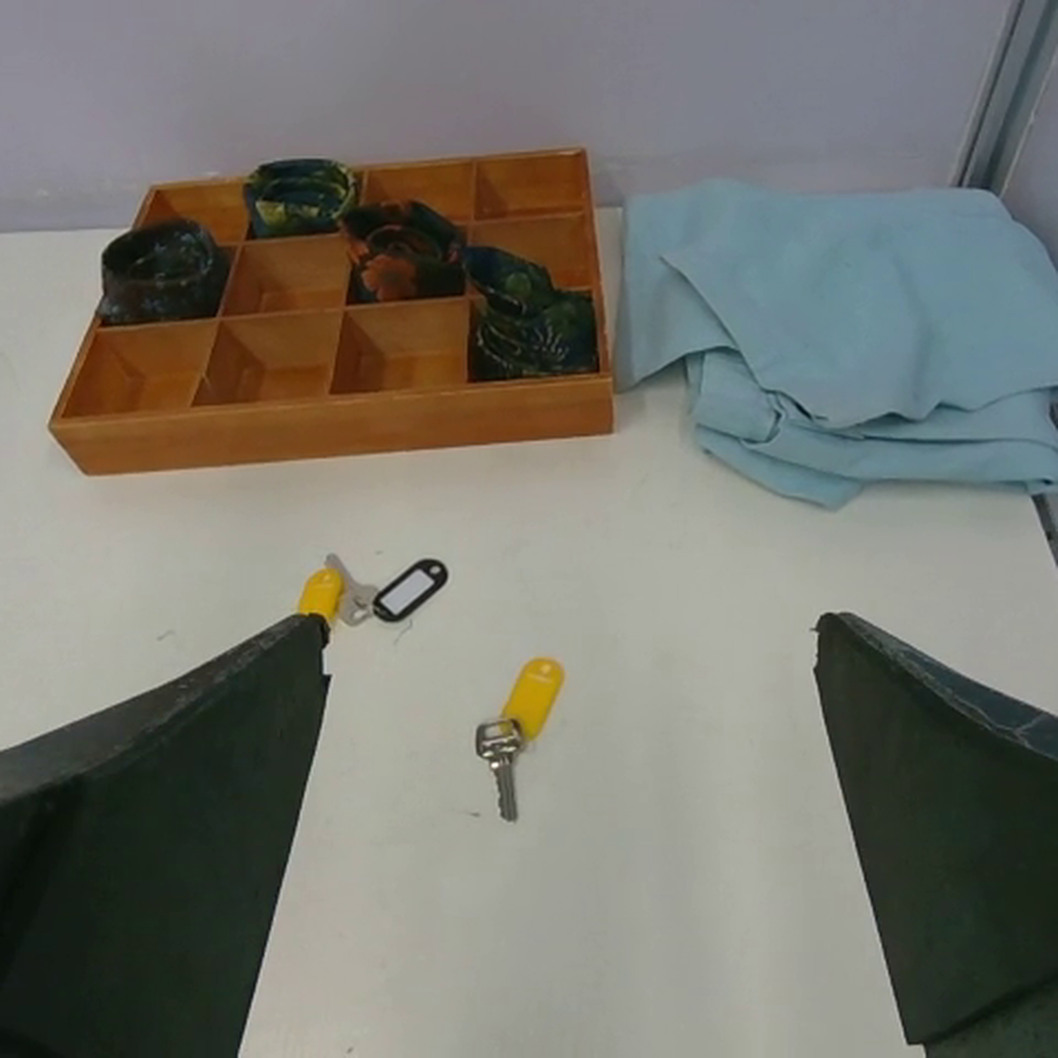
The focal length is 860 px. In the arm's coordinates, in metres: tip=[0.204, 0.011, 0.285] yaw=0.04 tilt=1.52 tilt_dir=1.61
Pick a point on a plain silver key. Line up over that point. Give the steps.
Plain silver key: at (501, 737)
Spot straight below the gripper: (615, 947)
Offset right in the image ~ -0.054 m
Offset up in the image ~ 0.097 m
Image right, in the arm's axes = (cos(yaw), sin(yaw)) = (cos(0.04), sin(0.04)) = (0.999, 0.040)
Image up, in the arm's axes = (-sin(yaw), cos(yaw)) = (-0.040, 0.999)
Move = offset right * image right + offset up * image up = -0.054 * (0.999, 0.040) + 0.097 * (-0.040, 0.999) = (-0.058, 0.095) m
Target = tip + move = (0.204, 0.011) + (-0.058, 0.095) = (0.146, 0.106) m
Distance to move = sqrt((-0.058)**2 + 0.095**2) = 0.111 m
Lined up before moving (within 0.02 m)? 0.111 >= 0.02, so no
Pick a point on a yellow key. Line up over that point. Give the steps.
Yellow key: at (541, 682)
Spot straight below the gripper: (615, 947)
Offset right in the image ~ -0.035 m
Offset up in the image ~ 0.127 m
Image right, in the arm's axes = (cos(yaw), sin(yaw)) = (cos(0.04), sin(0.04)) = (0.999, 0.040)
Image up, in the arm's axes = (-sin(yaw), cos(yaw)) = (-0.040, 0.999)
Move = offset right * image right + offset up * image up = -0.035 * (0.999, 0.040) + 0.127 * (-0.040, 0.999) = (-0.040, 0.125) m
Target = tip + move = (0.204, 0.011) + (-0.040, 0.125) = (0.164, 0.136) m
Distance to move = sqrt((-0.040)**2 + 0.125**2) = 0.131 m
Lined up before moving (within 0.02 m)? 0.131 >= 0.02, so no
